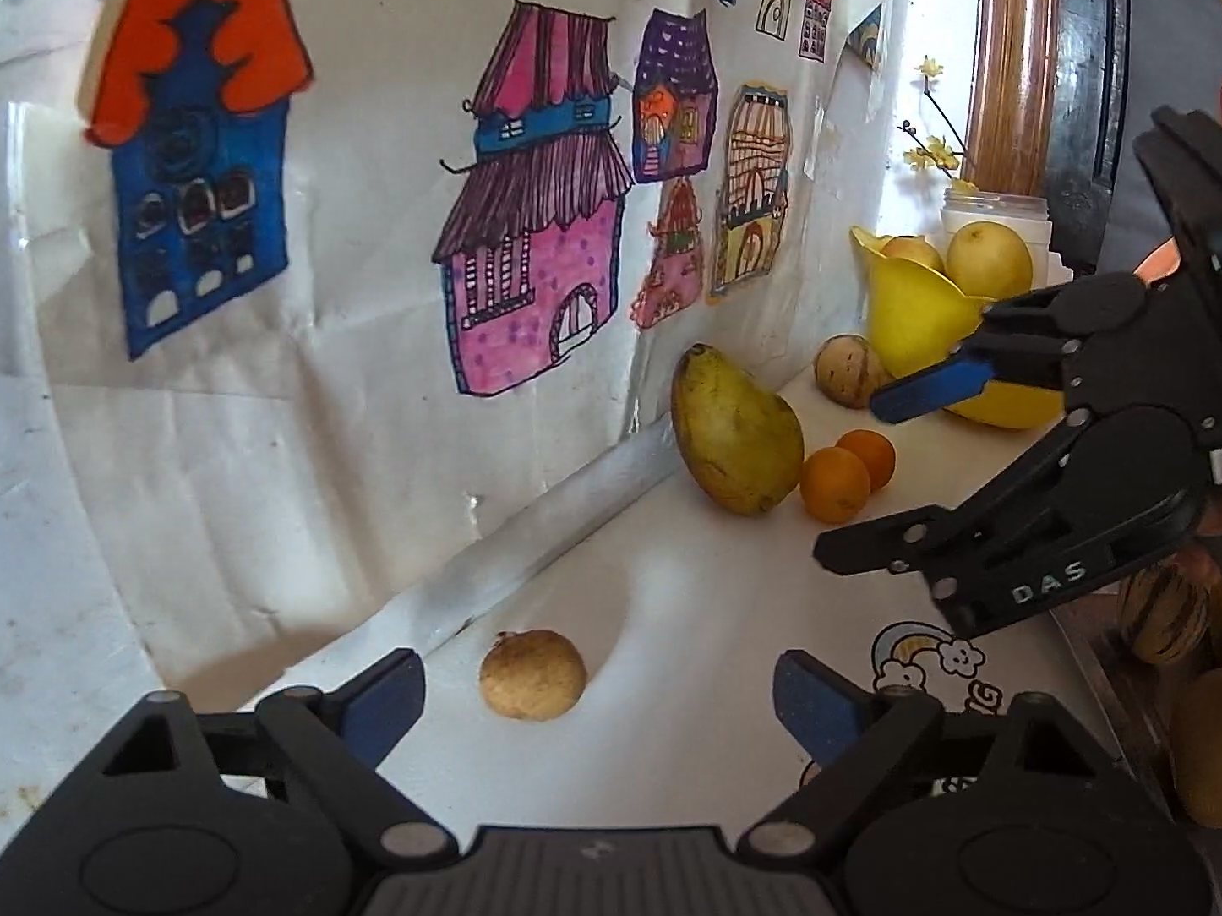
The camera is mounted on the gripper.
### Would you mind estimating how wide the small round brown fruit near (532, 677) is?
1.2 inches

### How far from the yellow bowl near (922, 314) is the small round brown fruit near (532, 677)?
13.1 inches

